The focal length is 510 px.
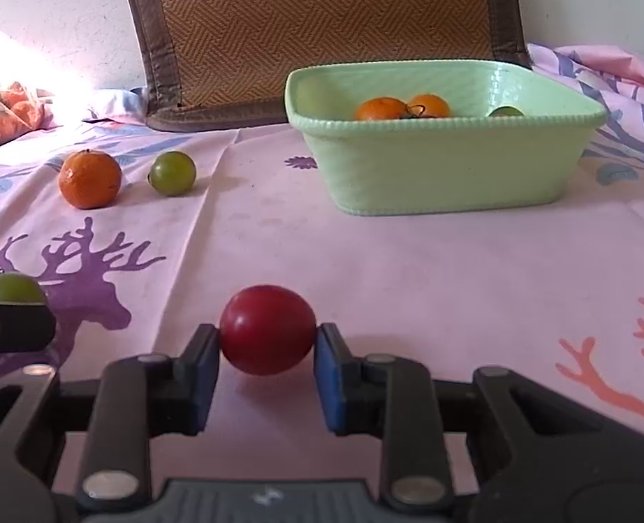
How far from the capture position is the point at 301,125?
23.7cm

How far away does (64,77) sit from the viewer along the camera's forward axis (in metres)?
0.513

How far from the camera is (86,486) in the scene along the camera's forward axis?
5.6 cm

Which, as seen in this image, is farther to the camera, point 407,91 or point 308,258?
point 407,91

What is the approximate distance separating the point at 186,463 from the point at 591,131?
23.8 centimetres

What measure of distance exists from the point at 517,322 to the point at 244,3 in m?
0.411

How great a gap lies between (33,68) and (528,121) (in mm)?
534

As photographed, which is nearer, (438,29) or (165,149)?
(165,149)

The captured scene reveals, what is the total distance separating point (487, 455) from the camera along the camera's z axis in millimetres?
78

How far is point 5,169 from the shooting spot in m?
0.372

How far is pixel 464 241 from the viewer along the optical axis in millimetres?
242

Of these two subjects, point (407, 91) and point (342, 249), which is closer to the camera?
point (342, 249)

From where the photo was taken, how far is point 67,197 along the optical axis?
28.8 centimetres

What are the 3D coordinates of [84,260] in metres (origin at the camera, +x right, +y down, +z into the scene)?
(-0.118, 0.001, 0.243)

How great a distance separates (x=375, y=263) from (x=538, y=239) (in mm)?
83

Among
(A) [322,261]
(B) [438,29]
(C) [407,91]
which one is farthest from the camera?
(B) [438,29]

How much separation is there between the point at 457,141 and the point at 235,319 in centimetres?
14.5

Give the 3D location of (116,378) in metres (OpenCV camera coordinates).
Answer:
(-0.035, 0.021, 0.083)

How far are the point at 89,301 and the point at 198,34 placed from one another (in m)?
0.365

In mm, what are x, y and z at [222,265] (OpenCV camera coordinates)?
(-45, 2, 234)

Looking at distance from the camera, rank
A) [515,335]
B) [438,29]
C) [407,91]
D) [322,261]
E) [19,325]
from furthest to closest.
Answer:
[438,29] → [407,91] → [322,261] → [515,335] → [19,325]

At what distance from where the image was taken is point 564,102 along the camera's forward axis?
0.287m

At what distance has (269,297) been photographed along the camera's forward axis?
141 mm
